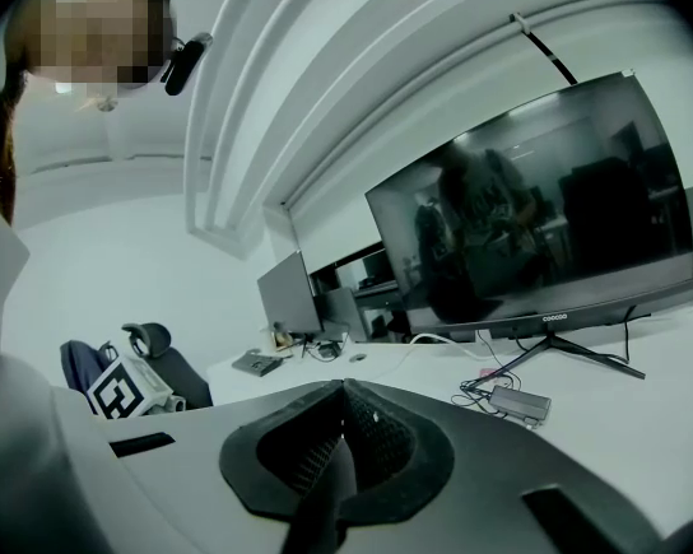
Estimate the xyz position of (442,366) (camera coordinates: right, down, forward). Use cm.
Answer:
(24.3, 22.1, 42.6)

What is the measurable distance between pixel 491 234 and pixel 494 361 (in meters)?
0.283

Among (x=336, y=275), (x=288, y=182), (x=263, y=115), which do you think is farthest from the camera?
(x=336, y=275)

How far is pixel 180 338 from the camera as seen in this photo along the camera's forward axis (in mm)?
1329

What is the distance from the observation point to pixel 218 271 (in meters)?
1.699

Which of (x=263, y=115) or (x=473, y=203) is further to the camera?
(x=263, y=115)

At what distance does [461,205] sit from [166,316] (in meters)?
2.110

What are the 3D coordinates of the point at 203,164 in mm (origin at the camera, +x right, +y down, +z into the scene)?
(-1768, -1429, 1875)

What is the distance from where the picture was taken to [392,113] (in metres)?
0.733

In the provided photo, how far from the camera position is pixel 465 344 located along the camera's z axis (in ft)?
1.565

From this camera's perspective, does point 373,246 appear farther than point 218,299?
No

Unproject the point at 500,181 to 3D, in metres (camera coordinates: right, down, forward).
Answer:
(0.255, -0.162, 0.256)

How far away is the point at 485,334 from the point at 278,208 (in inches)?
59.31

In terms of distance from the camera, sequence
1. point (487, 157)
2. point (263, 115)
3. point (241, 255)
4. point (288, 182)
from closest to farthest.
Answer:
1. point (487, 157)
2. point (263, 115)
3. point (288, 182)
4. point (241, 255)

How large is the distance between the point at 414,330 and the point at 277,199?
4.402ft

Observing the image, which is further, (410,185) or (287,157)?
(287,157)

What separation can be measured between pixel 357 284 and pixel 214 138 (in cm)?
258.9

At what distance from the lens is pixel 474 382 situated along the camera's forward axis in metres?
0.308

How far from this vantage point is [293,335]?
3.855ft

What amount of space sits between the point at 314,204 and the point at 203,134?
787mm

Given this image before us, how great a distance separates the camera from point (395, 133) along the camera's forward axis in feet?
2.479

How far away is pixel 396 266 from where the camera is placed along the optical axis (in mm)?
437

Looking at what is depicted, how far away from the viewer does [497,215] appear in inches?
10.78
